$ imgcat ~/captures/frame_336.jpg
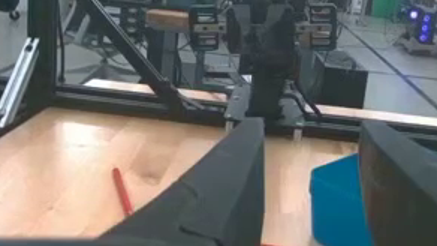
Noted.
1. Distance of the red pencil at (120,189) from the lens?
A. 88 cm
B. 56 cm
B.
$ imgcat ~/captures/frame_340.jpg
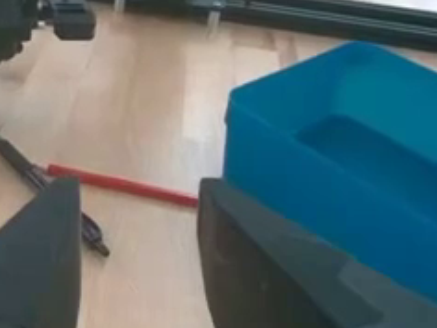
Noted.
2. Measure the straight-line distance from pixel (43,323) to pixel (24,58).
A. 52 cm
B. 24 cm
A.
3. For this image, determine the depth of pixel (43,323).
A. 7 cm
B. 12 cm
A.
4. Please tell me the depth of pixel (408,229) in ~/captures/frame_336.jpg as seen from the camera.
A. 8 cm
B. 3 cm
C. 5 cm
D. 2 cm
A.
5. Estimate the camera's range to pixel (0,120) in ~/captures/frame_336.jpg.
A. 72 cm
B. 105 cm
A.
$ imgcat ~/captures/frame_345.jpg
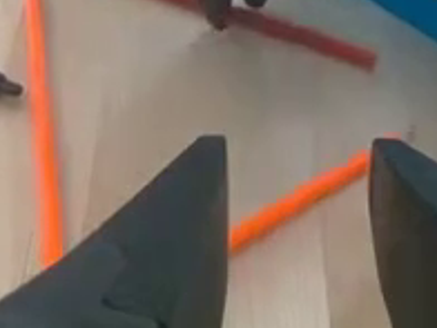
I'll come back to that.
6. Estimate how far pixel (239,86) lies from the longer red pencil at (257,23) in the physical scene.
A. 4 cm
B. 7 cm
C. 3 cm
A.
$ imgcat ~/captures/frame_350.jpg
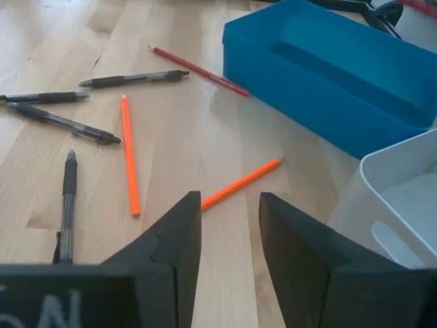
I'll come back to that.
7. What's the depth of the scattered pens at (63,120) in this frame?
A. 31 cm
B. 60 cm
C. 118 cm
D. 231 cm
A.
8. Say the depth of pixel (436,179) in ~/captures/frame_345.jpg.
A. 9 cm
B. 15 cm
A.
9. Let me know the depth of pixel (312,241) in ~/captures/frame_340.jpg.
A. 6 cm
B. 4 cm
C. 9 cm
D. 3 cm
C.
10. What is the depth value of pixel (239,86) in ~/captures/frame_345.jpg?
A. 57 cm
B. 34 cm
B.
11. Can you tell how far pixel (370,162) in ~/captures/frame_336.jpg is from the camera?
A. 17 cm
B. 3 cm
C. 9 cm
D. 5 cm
C.
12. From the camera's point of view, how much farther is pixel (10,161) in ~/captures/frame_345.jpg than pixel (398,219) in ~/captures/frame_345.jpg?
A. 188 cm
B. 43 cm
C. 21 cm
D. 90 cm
C.
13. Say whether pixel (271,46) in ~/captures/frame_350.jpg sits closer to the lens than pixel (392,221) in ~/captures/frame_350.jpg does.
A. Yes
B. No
B.
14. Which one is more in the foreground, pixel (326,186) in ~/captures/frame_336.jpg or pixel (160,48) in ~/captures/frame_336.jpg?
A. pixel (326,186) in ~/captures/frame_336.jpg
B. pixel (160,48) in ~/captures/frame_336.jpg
A.
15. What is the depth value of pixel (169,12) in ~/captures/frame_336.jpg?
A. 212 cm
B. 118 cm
A.
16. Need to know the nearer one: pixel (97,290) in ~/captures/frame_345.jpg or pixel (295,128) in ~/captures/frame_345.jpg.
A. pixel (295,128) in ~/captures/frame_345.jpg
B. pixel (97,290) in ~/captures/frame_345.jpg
B.
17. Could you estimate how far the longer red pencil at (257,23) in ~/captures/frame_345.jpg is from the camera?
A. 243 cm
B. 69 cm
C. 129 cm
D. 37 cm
D.
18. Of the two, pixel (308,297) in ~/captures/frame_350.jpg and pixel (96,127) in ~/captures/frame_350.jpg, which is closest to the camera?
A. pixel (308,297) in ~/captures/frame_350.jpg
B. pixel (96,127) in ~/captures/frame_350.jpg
A.
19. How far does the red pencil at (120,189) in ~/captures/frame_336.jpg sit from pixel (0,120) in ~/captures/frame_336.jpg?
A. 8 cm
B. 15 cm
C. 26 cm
C.
